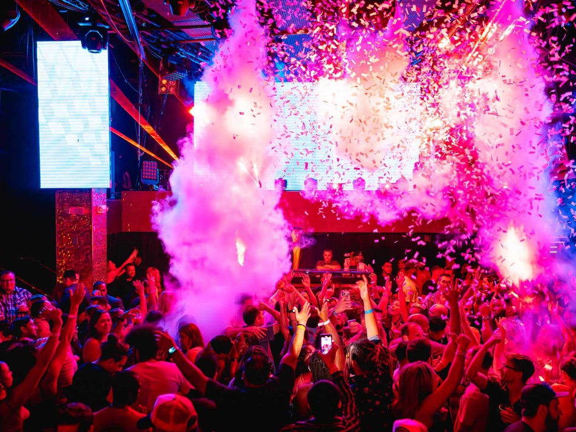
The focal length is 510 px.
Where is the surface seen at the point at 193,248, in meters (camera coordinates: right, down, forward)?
(-1.63, 0.57, 8.97)

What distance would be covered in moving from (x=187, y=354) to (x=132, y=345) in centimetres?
50

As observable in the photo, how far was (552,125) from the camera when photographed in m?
7.83

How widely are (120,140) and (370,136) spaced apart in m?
5.42

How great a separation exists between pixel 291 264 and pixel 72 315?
18.4 ft

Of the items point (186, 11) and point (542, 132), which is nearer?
point (186, 11)

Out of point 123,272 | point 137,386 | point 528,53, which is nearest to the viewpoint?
point 137,386

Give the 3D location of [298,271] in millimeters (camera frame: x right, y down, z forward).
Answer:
(154, 793, 7282)

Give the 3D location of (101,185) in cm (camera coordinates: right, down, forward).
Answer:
(-279, -46, 784)

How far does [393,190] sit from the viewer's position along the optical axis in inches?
317

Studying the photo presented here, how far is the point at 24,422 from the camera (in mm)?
2770

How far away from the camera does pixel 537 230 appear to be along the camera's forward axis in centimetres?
783

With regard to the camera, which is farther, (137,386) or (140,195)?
(140,195)

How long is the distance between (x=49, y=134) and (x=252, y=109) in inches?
120

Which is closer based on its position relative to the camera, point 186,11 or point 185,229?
point 186,11

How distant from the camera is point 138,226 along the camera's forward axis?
9347 millimetres

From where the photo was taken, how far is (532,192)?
792cm

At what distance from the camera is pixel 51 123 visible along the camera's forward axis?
780cm

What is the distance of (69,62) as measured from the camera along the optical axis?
305 inches

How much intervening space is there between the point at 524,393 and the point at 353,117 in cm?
578

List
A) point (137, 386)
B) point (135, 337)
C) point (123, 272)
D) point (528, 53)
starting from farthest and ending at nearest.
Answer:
point (123, 272) > point (528, 53) > point (135, 337) > point (137, 386)

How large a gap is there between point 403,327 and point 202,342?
4.96ft

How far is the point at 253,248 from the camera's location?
861cm
